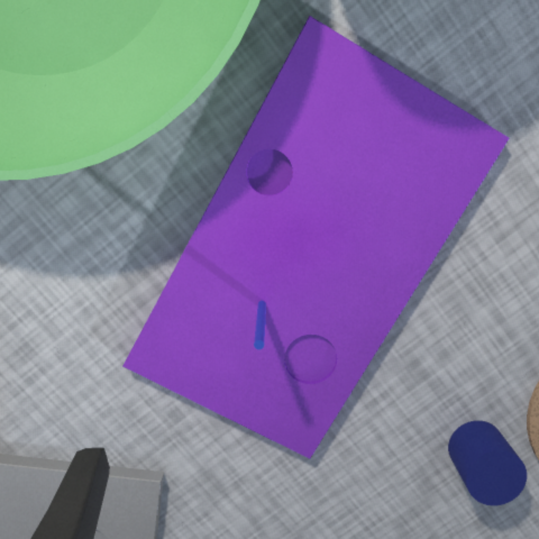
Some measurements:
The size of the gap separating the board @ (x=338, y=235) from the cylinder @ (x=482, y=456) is 0.063 m.
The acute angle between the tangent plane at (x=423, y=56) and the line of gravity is 90 deg.
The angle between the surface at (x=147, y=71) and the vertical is 52 deg.
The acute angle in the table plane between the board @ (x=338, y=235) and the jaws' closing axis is 59 deg.
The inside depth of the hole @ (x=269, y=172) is 0.005 m.
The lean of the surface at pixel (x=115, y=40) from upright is 90 deg.
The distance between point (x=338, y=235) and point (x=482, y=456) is 0.128 m.
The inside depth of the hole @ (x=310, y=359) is 0.003 m.
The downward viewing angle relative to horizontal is 77 deg.
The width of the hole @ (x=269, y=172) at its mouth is 0.021 m.
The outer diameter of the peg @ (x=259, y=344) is 0.004 m.
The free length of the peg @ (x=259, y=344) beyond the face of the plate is 0.057 m.
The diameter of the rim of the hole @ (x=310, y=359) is 0.026 m.
